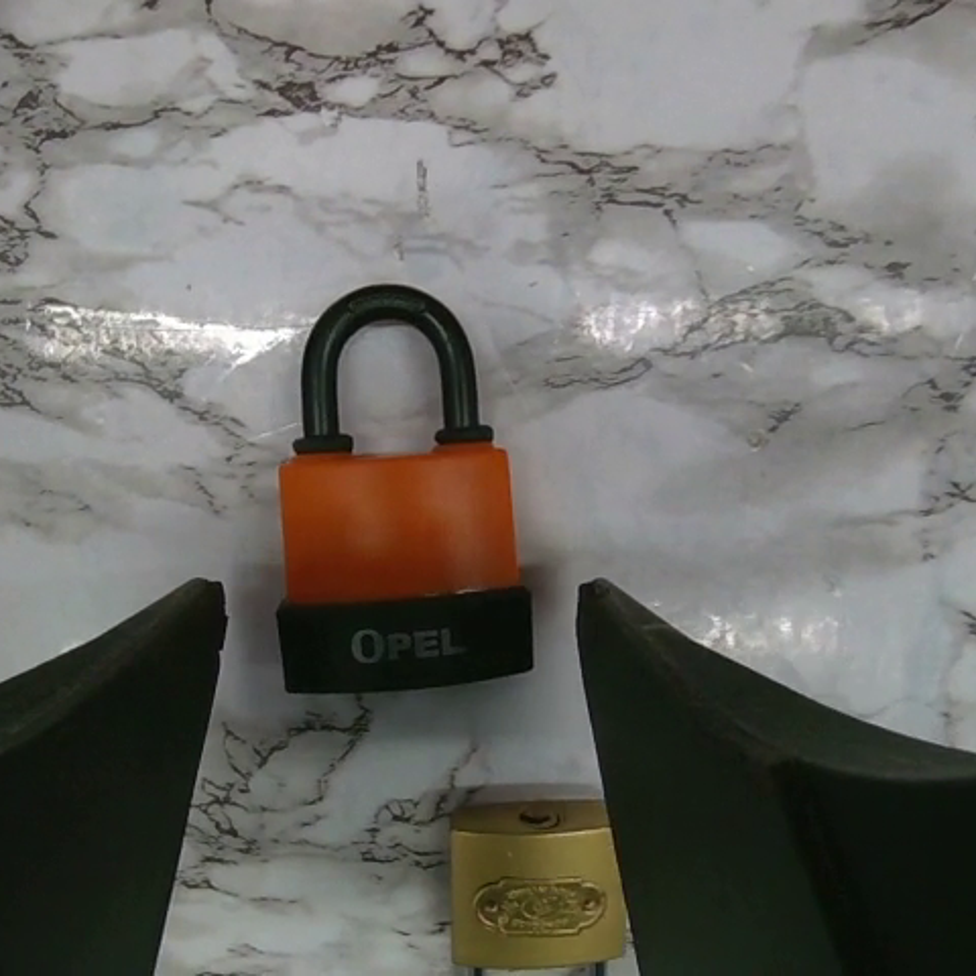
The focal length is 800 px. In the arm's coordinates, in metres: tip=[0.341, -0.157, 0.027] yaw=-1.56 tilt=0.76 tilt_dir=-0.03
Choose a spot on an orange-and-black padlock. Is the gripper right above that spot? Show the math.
Orange-and-black padlock: pixel (397, 533)
Where the gripper would land: (398, 598)
Error right in the image ≈ 0.000 m
Error up in the image ≈ 0.012 m
Image right, in the arm's axes = (cos(yaw), sin(yaw)) = (cos(-1.56), sin(-1.56)) = (0.011, -1.000)
Image up, in the arm's axes = (-sin(yaw), cos(yaw)) = (1.000, 0.011)
Move = error right × image right + error up × image up = 0.000 × (0.011, -1.000) + 0.012 × (1.000, 0.011) = (0.012, 0.000) m
Target = tip + move = (0.341, -0.157) + (0.012, 0.000) = (0.353, -0.157) m
Length of the move = √(0.012² + 0.000²) = 0.012 m
Lined up (within 0.02 m)? 0.012 < 0.02, so yes
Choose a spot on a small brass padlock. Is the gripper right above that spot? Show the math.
Small brass padlock: pixel (535, 887)
Where the gripper would land: (398, 598)
Error right in the image ≈ 0.027 m
Error up in the image ≈ -0.061 m
Image right, in the arm's axes = (cos(yaw), sin(yaw)) = (cos(-1.56), sin(-1.56)) = (0.011, -1.000)
Image up, in the arm's axes = (-sin(yaw), cos(yaw)) = (1.000, 0.011)
Move = error right × image right + error up × image up = 0.027 × (0.011, -1.000) + (-0.061) × (1.000, 0.011) = (-0.061, -0.028) m
Target = tip + move = (0.341, -0.157) + (-0.061, -0.028) = (0.280, -0.185) m
Length of the move = √((-0.061)² + (-0.028)²) = 0.067 m
Lined up (within 0.02 m)? 0.067 ≥ 0.02, so no
